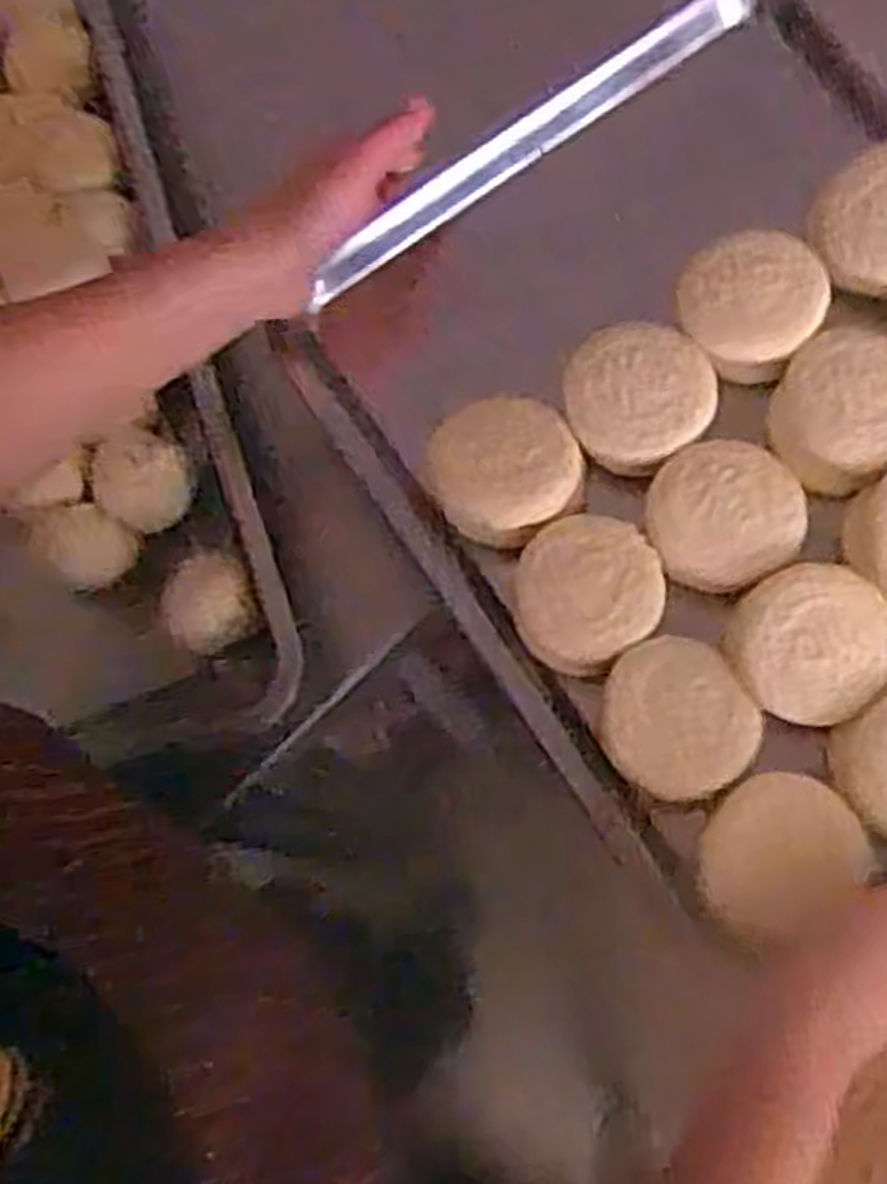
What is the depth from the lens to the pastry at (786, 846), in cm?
50.5
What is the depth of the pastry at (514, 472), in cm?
55.5
